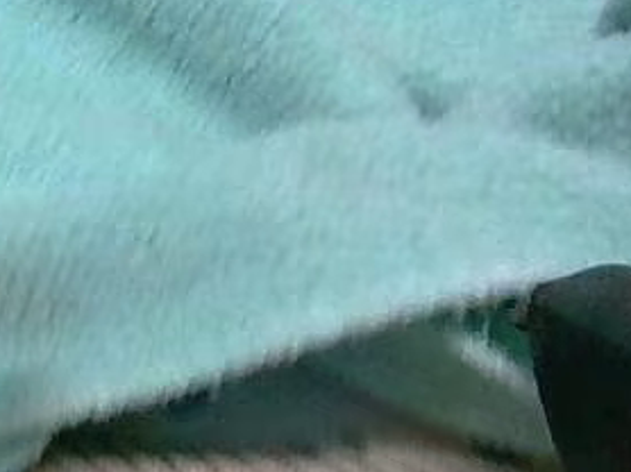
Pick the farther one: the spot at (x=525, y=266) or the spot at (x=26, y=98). the spot at (x=26, y=98)
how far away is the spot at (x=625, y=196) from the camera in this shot about 12.7 cm
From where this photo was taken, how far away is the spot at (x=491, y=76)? about 13.8 cm
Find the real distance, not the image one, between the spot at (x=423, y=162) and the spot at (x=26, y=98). about 6.1 cm
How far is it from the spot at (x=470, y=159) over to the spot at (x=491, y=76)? about 1.9 cm
